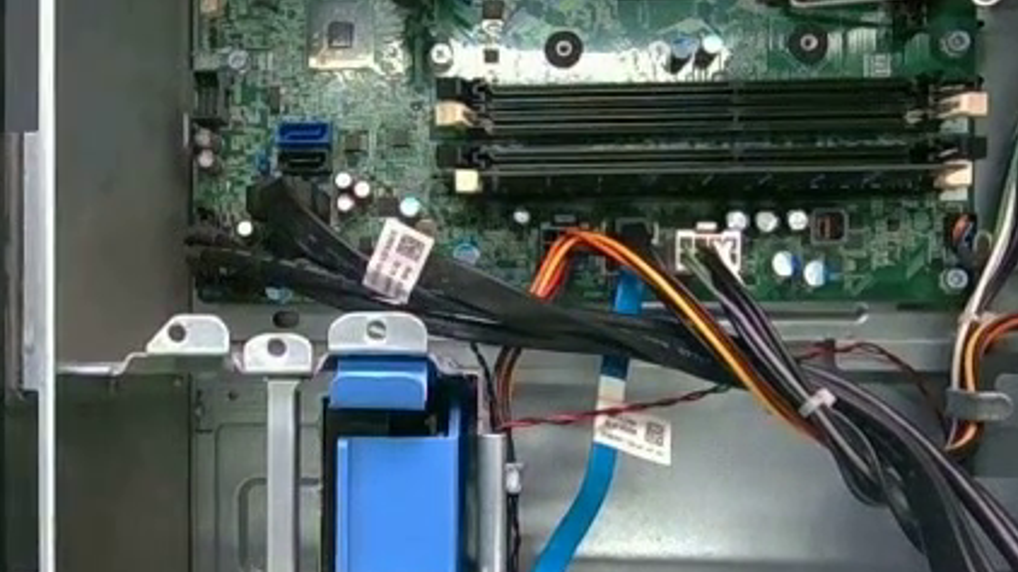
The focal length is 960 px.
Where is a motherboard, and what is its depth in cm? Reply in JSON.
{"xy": [507, 13], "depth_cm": 30.6}
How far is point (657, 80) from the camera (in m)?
0.297
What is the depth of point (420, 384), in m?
0.166
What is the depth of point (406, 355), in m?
0.169
